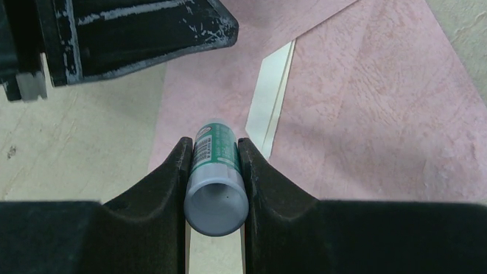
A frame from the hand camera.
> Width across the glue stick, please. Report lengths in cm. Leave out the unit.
1.7
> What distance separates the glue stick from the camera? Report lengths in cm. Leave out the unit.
10.3
